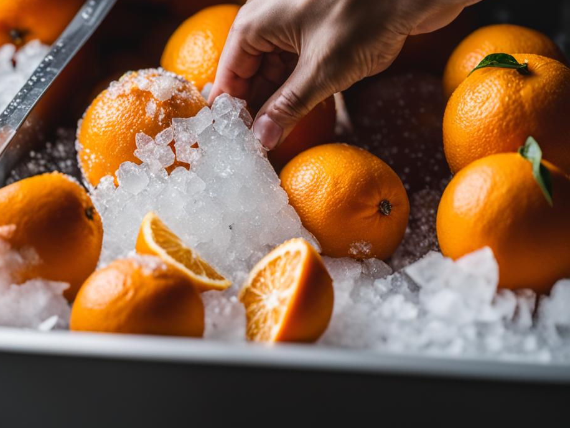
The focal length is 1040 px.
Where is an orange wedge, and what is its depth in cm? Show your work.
Pixel: (288, 294)
Edge pixels: (272, 342), (305, 241)
Size in the image = sqrt((305 - 272)^2 + (342 - 241)^2) = 106 px
Actual size: about 5.5 cm
Distance = focal length * actual size / size in the image = 1040 * 5.5 / 106 = 54.0 cm
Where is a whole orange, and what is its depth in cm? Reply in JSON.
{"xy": [43, 227], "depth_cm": 56.4}
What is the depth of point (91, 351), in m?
0.501
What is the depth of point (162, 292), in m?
0.532
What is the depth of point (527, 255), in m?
0.560
